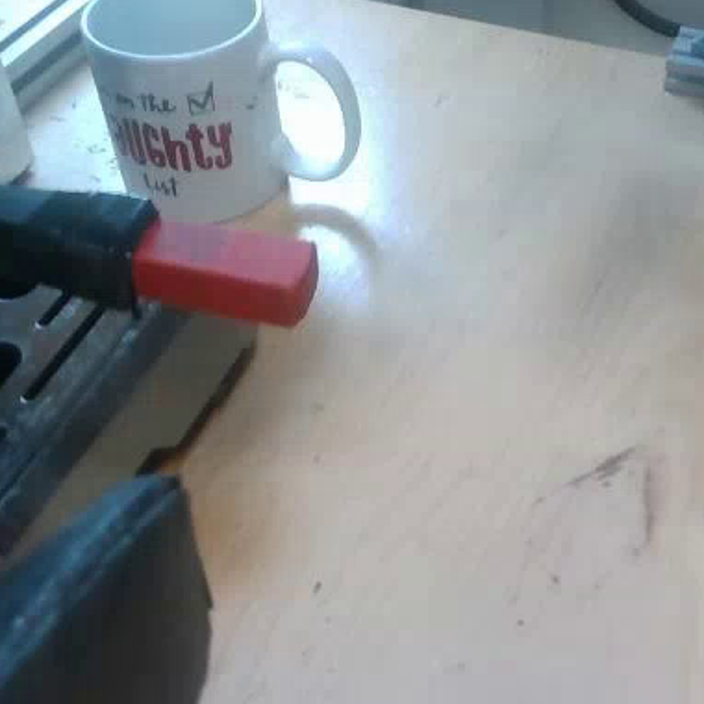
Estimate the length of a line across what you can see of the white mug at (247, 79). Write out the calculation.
True size ≈ 10.7 cm
Endpoints: (106, 120), (330, 55)
Apparent size = √((330 − 106)² + (120 − 55)²) = 233 px
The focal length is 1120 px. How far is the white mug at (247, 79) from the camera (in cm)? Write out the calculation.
Distance from the camera = focal length × true size ÷ apparent size = 1120 × 10.7 ÷ 233 = 51.4 cm
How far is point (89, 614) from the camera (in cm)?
9.3
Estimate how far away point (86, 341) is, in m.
0.41
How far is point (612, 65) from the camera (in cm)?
66.0
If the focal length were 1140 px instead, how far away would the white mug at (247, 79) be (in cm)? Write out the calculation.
Distance from the camera = focal length × true size ÷ apparent size = 1140 × 10.7 ÷ 233 = 52.4 cm
